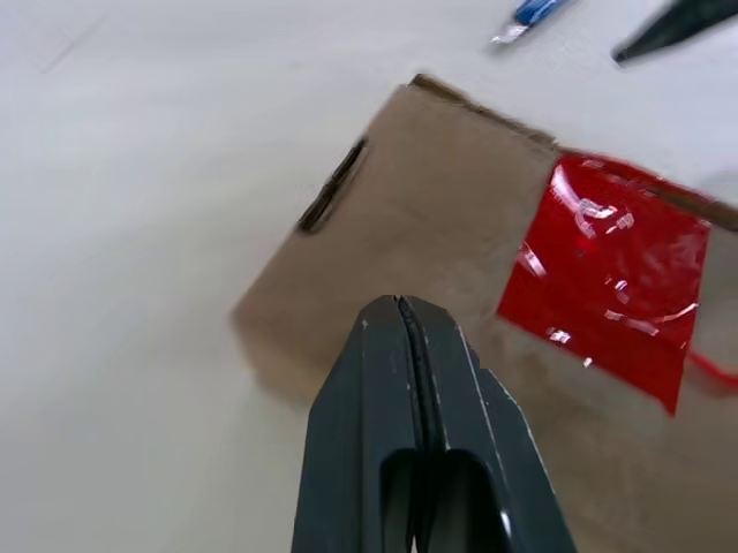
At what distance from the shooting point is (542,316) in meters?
0.11

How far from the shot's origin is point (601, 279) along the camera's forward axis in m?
0.12

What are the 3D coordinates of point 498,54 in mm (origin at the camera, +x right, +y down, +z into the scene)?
(63, -109, 220)

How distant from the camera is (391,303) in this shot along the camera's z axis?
0.272ft

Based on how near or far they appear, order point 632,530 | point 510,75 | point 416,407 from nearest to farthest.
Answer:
point 416,407 < point 632,530 < point 510,75

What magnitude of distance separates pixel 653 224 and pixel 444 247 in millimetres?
62

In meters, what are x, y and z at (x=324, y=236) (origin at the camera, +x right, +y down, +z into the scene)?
(-0.011, -0.010, 0.114)

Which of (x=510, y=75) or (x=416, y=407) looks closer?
(x=416, y=407)

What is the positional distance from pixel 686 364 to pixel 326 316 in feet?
0.28

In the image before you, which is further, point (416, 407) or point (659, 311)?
point (659, 311)

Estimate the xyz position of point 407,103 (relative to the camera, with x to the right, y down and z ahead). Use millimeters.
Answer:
(12, -54, 139)

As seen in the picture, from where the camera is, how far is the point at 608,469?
0.10 meters

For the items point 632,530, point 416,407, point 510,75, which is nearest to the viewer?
point 416,407

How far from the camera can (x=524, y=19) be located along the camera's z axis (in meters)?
0.23

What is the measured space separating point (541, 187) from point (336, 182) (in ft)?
0.19

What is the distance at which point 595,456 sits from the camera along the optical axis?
96mm

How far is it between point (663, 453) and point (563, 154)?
0.278ft

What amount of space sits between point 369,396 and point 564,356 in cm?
6.6

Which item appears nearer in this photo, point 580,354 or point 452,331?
point 452,331

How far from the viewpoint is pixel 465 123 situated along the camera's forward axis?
137mm

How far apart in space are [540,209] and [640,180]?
0.111ft

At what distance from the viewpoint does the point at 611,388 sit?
10.5cm

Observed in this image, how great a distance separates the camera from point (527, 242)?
12.2 cm
